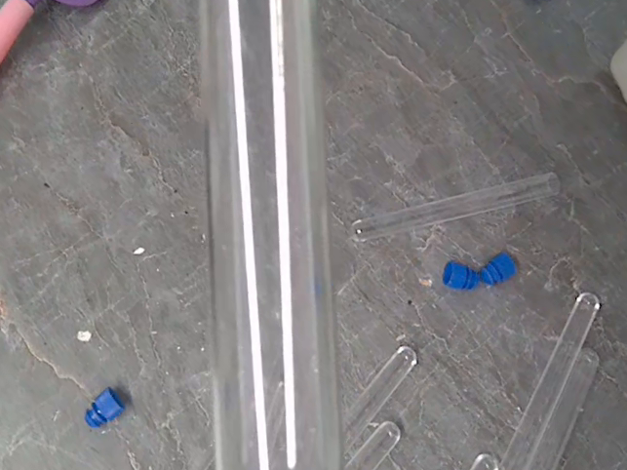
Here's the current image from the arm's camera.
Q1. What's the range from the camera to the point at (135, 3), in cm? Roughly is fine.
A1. 48 cm

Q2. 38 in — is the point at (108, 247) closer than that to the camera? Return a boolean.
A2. true

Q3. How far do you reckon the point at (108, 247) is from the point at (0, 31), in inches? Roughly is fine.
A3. 6 in

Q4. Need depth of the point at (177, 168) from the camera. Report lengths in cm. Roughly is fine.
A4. 44 cm

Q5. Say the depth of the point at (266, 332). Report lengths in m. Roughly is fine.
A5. 0.08 m

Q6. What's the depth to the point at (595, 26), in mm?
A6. 529 mm

